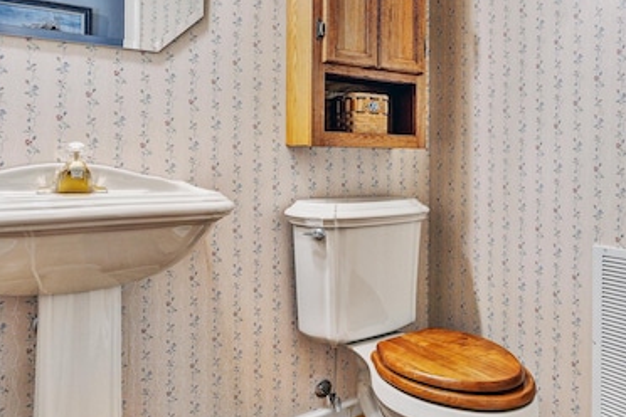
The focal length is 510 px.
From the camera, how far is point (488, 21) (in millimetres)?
1626

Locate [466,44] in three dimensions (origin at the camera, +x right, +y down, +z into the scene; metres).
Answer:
(0.55, -0.58, 1.72)

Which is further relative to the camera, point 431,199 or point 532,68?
point 431,199

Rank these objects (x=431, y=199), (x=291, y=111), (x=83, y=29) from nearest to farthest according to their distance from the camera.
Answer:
(x=83, y=29) → (x=291, y=111) → (x=431, y=199)

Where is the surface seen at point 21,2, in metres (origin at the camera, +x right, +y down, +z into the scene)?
(-0.67, -0.49, 1.26)

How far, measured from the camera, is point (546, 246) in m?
1.49

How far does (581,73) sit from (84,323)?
139cm

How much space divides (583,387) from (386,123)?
38.3 inches

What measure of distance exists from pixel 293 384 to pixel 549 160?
107cm

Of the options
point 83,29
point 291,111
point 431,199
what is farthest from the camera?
point 431,199

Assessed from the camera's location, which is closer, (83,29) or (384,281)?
(83,29)

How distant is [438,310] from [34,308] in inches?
51.1

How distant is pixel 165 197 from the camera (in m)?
1.09

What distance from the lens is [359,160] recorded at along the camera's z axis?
1.78 meters

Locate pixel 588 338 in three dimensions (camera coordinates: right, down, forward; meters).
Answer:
(0.77, 0.36, 1.39)

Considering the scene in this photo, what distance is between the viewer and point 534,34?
4.83 ft

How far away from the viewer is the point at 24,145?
131 centimetres

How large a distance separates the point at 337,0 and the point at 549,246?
0.97m

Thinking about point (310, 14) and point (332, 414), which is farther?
point (332, 414)

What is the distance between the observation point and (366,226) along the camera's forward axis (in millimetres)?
1545

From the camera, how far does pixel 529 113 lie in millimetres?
1511

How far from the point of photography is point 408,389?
1.20 meters

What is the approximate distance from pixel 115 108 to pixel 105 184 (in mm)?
204
